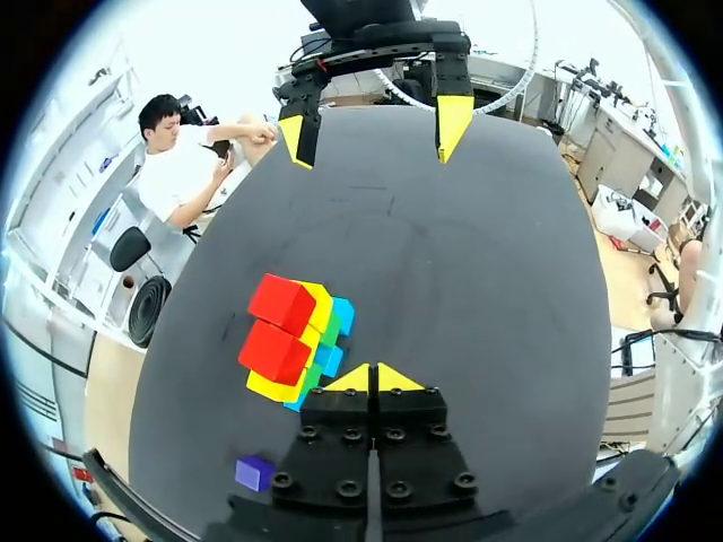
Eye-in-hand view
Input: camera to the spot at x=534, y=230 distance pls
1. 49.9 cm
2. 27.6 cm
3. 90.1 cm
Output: 2
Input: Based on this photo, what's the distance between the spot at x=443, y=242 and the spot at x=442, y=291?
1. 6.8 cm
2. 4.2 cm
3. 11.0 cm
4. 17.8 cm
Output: 1
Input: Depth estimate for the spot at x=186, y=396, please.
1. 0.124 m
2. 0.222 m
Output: 2
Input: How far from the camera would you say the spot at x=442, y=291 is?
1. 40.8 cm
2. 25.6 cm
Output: 2
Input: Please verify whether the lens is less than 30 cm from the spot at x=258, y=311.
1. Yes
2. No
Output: 1
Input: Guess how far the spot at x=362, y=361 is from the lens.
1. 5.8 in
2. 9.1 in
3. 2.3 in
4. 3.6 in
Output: 2
